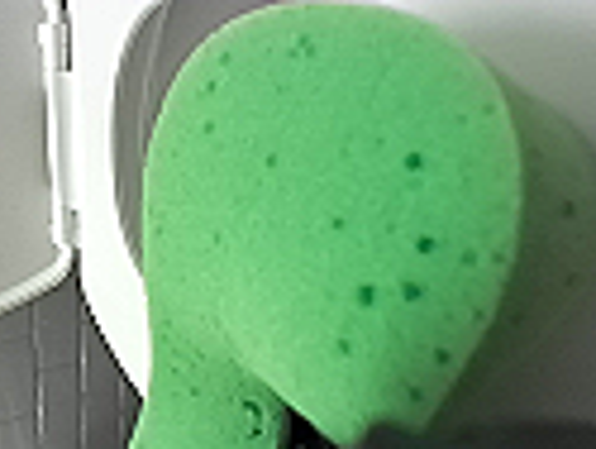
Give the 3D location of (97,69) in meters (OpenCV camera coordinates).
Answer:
(-0.164, -0.127, 0.325)

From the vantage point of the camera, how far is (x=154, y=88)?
0.352 meters

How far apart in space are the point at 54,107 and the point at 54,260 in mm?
144

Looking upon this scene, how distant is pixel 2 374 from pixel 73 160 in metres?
0.494

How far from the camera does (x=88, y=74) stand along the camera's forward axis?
33.3 cm

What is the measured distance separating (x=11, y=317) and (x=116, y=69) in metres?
0.519

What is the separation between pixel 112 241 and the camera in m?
0.340

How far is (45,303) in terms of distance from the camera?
2.130 feet

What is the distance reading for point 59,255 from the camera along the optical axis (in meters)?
0.382

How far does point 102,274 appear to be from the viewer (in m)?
0.349

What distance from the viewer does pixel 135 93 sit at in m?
0.344

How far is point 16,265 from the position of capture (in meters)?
0.366

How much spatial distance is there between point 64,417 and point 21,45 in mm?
670

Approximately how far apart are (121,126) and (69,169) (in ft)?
0.233

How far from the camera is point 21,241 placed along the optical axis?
14.38 inches

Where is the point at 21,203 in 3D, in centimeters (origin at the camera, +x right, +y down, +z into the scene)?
(-25.7, -2.0, 36.0)

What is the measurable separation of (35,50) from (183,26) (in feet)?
0.494

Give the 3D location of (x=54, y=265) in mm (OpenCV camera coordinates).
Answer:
(-237, 40, 381)
